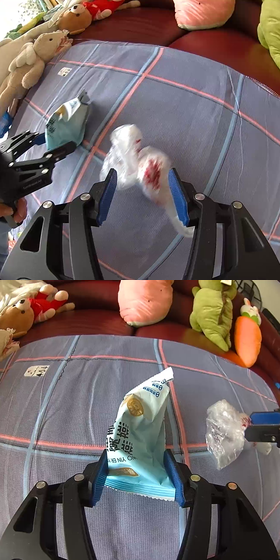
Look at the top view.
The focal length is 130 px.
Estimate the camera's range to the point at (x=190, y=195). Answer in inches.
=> 3.0
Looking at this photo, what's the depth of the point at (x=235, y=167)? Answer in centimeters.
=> 14.1
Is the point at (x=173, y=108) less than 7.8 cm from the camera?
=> no
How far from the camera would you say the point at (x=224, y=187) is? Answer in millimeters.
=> 138
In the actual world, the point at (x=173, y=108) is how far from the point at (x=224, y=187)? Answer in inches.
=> 5.2
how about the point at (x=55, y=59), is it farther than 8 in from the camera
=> yes
